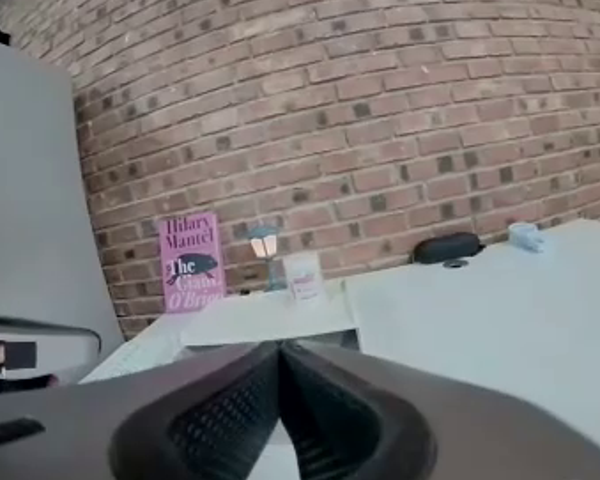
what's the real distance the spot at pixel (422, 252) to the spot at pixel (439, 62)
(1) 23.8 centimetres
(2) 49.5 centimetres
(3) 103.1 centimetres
(2) 49.5 centimetres
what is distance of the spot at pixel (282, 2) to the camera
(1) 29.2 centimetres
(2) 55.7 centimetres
(2) 55.7 centimetres
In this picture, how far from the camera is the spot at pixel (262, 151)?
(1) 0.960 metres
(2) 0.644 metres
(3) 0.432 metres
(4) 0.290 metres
(2) 0.644 metres
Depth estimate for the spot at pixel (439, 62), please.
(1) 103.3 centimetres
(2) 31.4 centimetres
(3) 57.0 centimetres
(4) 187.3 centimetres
(3) 57.0 centimetres
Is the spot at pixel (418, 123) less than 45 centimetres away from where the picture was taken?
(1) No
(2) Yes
(1) No
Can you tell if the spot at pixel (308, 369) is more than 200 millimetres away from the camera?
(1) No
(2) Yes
(1) No
